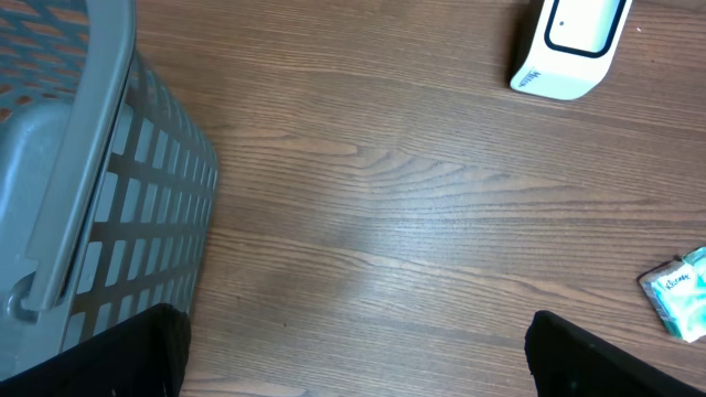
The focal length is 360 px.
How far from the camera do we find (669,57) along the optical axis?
1.491 feet

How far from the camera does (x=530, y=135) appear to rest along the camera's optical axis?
437 mm

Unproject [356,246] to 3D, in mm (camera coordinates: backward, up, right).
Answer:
(-416, -54, 1)

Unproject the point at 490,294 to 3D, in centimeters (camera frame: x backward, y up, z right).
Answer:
(-41.7, -11.1, 15.7)

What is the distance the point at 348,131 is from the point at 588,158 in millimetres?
297

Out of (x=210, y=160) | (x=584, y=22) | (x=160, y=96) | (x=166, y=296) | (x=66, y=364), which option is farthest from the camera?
(x=584, y=22)

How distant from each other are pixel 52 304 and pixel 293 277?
28.6cm

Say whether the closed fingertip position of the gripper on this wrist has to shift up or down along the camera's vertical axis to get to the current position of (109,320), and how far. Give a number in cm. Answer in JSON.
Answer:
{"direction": "down", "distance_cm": 3.5}

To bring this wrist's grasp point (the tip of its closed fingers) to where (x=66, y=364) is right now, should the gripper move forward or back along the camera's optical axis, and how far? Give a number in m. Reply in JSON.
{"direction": "back", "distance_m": 0.034}

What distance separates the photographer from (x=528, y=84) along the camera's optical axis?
0.422m

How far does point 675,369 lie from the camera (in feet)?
1.368

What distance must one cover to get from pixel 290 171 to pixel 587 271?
0.372 meters

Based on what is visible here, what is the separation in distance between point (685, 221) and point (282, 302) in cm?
49.6

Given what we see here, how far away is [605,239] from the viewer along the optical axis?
1.406 ft

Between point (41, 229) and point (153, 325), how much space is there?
3.41 inches

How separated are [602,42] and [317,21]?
0.322 meters

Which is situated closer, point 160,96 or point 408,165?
point 160,96

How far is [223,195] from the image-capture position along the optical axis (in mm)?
416

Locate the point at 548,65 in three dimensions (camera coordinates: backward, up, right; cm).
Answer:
(-38.5, 14.6, 20.9)

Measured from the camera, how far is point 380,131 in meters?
0.431

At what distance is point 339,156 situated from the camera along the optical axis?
0.426 meters

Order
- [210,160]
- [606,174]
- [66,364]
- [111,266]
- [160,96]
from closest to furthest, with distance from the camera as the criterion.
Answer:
[66,364]
[111,266]
[160,96]
[210,160]
[606,174]

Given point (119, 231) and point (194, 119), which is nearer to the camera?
point (119, 231)

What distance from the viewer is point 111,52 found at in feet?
0.454

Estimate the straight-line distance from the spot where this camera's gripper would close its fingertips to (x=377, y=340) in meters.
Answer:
0.338

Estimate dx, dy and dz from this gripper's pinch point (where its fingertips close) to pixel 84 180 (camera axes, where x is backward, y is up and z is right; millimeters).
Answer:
(-39, 41, -102)

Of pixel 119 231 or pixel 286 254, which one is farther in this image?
pixel 286 254
